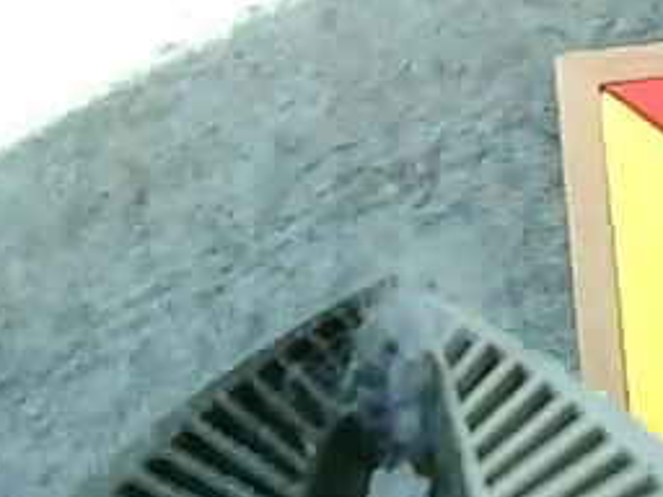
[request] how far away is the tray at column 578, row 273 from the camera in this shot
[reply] Around 10.5 in.
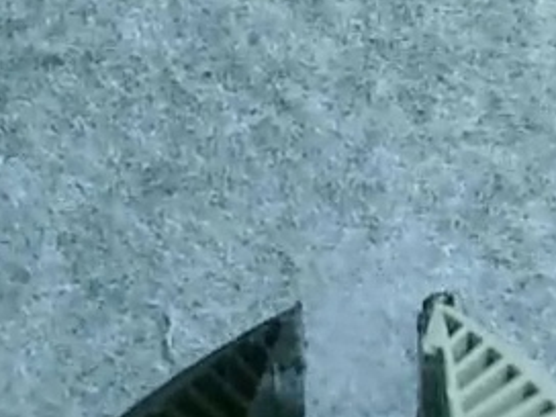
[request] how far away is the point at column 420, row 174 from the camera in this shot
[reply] Around 6.3 in.
